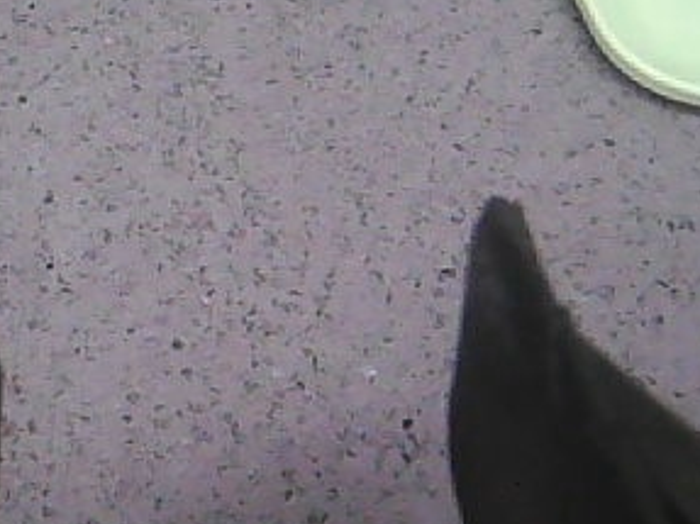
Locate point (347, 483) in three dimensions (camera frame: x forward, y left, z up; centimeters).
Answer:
(29.7, 0.1, -5.2)

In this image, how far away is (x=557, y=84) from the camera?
34.4 cm

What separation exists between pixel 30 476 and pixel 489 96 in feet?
0.525

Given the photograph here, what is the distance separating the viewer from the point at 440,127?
0.336 m

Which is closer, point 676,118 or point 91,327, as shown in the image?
point 91,327

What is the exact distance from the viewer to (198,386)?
11.94 inches

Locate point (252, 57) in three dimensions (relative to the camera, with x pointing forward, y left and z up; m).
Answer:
(0.341, 0.028, 0.059)

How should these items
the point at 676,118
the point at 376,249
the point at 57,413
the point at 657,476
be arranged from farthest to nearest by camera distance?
the point at 676,118
the point at 376,249
the point at 57,413
the point at 657,476

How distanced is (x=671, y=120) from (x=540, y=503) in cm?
25.6

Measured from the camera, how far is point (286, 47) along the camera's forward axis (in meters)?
0.343

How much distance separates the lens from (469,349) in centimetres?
12.6

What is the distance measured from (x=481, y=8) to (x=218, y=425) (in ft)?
0.476

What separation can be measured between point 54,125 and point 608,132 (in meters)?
0.155

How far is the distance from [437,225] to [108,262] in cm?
8.8

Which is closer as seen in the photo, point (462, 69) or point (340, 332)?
point (340, 332)

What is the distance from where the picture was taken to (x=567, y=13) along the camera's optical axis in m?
0.353

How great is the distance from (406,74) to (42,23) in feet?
0.354

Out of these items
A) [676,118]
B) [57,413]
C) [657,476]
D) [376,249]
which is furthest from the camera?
[676,118]

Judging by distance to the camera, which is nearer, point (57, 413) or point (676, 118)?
point (57, 413)

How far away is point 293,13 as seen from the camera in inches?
13.71

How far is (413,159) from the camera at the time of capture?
0.332 meters

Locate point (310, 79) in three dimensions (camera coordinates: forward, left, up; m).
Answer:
(0.340, 0.011, 0.052)

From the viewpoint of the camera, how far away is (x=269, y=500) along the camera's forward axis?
0.294 metres
